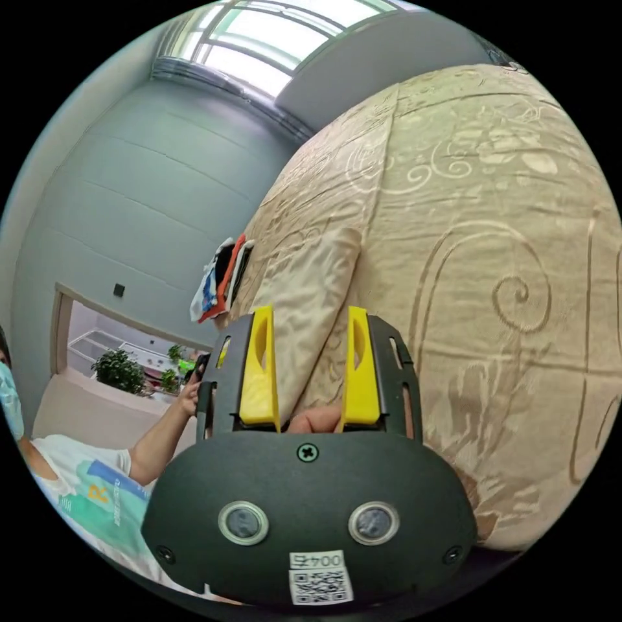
| depth excess of the spot at <170, 322> over the spot at <432, 212> | 136.2 centimetres |
| the spot at <216, 179> depth beyond the spot at <214, 276> | 67.2 centimetres |
| camera-to-spot at <387, 194> distance | 28.3 centimetres |
| depth to the spot at <310, 396> | 26.1 centimetres |
| straight-line distance the spot at <432, 212> to the spot at <165, 288> | 211.1 centimetres |
| the spot at <165, 288> distance from lens | 147.5 centimetres |
